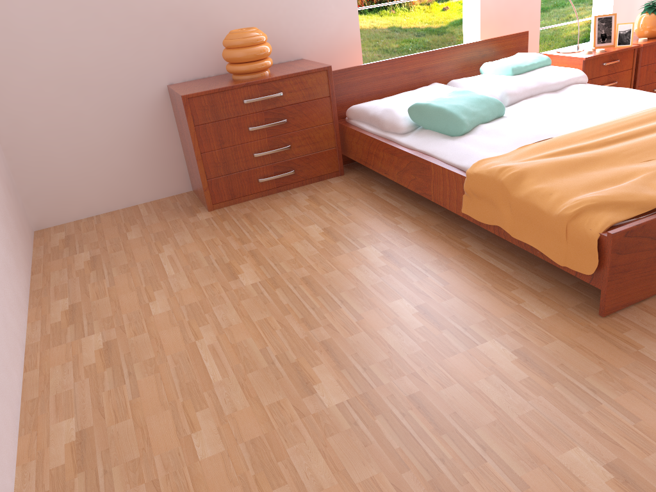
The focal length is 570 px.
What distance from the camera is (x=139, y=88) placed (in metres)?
3.07

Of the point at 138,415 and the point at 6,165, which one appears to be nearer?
the point at 138,415

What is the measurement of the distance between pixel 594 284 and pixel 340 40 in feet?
7.42

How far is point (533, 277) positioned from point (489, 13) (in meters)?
2.41

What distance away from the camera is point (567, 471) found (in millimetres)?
1307

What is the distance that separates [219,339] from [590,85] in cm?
249

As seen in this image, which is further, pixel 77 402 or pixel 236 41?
pixel 236 41

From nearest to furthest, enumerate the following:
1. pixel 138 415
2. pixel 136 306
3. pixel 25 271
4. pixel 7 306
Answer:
pixel 138 415 → pixel 7 306 → pixel 136 306 → pixel 25 271

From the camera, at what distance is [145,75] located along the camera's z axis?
3.06 metres

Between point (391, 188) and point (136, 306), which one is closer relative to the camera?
point (136, 306)

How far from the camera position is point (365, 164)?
10.2 feet

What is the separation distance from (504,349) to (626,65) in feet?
8.67

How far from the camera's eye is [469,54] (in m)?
3.54

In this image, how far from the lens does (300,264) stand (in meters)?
2.38

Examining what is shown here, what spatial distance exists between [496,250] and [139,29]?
2131mm

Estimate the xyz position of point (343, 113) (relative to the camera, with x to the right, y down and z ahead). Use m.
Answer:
(0.09, -0.78, 3.33)

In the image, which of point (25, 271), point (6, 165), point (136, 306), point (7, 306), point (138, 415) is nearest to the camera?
point (138, 415)

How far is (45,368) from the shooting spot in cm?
193

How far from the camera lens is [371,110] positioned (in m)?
3.06

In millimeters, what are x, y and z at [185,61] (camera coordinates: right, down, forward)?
(-781, -1009, 3112)

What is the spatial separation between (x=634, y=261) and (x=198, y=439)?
140cm

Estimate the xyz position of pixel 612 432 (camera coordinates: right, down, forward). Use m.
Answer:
(0.70, 0.46, 1.39)

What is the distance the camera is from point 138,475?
146 centimetres
